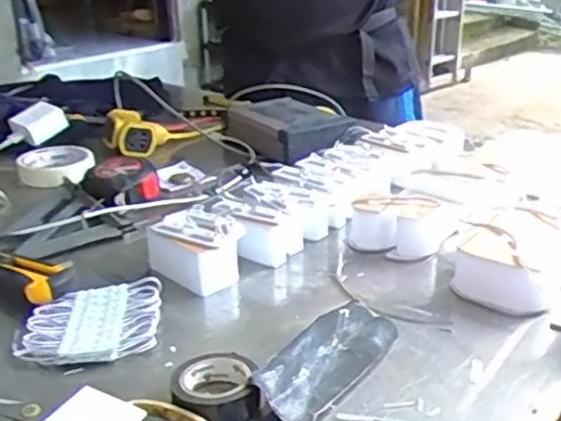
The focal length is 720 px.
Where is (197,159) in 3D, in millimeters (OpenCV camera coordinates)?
(-119, -73, 1047)

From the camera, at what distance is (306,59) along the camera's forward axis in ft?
3.894

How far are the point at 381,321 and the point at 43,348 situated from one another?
0.259m

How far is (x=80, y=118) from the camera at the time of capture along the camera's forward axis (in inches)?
41.45

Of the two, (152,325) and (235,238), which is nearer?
(152,325)

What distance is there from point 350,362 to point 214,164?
581mm

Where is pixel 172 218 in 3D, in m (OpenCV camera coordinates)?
(-0.097, 0.007, 0.653)

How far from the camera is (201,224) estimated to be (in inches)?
25.86

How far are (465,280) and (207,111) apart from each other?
0.649m

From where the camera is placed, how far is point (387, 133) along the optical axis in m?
0.911

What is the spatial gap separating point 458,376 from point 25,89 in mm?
885

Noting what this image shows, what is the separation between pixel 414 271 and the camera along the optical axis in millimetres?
683

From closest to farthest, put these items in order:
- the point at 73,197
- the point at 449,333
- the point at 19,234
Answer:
the point at 449,333 → the point at 19,234 → the point at 73,197

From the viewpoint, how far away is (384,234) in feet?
2.276

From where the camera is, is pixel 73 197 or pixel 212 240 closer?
pixel 212 240

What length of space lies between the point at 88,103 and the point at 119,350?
65.2 centimetres

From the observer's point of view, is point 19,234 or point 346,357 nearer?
point 346,357

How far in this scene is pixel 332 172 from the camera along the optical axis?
0.782 m

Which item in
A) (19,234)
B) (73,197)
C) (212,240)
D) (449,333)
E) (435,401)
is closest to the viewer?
(435,401)

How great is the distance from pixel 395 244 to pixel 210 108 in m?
0.576

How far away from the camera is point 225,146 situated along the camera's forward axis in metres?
1.068

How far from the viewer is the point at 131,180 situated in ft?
2.666

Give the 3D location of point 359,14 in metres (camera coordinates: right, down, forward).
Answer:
(0.130, -0.323, 1.177)
